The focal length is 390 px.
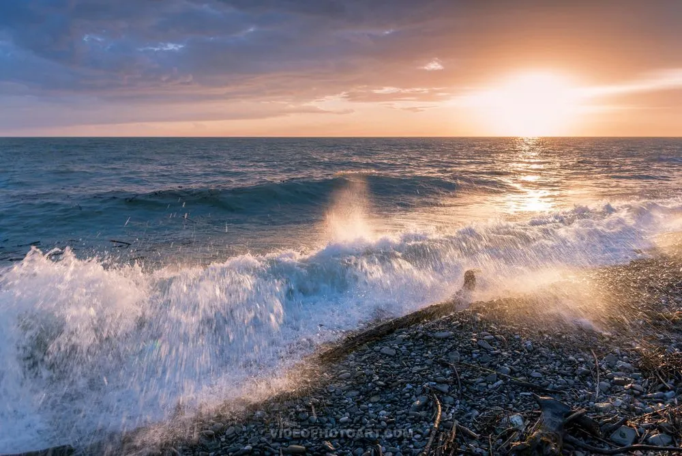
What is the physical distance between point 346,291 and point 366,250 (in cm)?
213

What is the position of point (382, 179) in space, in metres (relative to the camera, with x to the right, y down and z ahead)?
(3.08, -3.58, 28.66)

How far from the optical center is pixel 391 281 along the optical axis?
8.62 metres

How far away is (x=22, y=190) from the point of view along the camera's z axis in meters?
24.1

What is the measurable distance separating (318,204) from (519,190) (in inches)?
560

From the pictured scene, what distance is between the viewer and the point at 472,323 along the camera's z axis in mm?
6438

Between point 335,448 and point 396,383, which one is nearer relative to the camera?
point 335,448

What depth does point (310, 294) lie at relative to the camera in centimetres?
812

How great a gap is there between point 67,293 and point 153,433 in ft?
11.8

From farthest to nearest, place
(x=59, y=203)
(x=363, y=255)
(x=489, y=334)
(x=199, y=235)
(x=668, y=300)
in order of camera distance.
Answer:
1. (x=59, y=203)
2. (x=199, y=235)
3. (x=363, y=255)
4. (x=668, y=300)
5. (x=489, y=334)

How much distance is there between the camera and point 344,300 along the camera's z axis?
786 cm

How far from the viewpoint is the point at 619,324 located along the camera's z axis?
21.0 ft

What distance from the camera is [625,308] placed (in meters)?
6.98

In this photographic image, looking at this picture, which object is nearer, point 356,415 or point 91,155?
point 356,415

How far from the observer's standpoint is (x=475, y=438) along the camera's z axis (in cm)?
396

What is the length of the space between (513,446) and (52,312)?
682 centimetres

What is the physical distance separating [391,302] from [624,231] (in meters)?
9.86

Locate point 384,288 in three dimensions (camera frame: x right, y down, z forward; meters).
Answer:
(0.94, 1.29, 8.32)

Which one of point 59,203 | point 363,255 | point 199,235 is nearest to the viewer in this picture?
point 363,255

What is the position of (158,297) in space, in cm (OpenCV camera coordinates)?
(-345, 131, 738)

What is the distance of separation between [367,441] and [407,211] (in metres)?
15.8

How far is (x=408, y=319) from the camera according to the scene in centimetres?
667

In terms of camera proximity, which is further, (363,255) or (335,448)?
(363,255)
